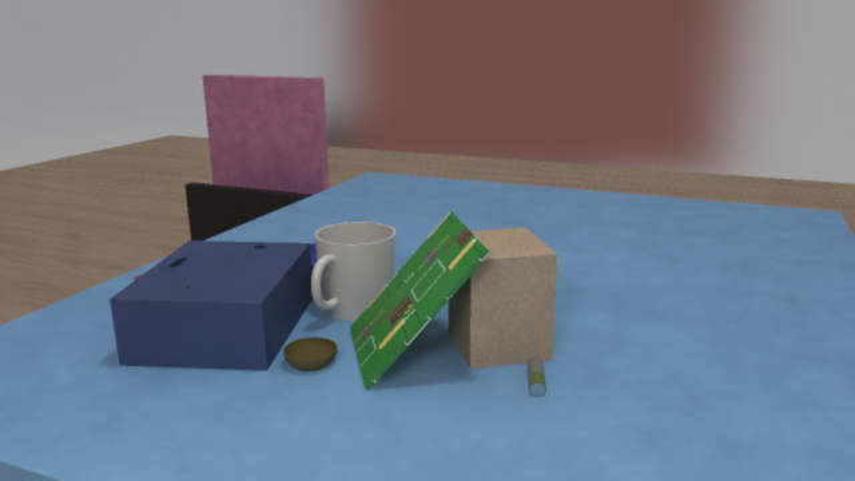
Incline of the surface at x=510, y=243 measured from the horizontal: 0°
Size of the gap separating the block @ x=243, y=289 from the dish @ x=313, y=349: 1 centimetre
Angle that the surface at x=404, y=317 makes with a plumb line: 42°
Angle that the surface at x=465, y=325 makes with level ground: 90°
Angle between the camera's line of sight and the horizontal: 17°
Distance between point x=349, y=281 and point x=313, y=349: 9 centimetres
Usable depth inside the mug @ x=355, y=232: 8 centimetres
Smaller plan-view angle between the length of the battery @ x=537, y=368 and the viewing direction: 6°
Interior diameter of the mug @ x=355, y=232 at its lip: 8 centimetres
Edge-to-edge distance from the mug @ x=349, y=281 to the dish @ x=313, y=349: 5 centimetres
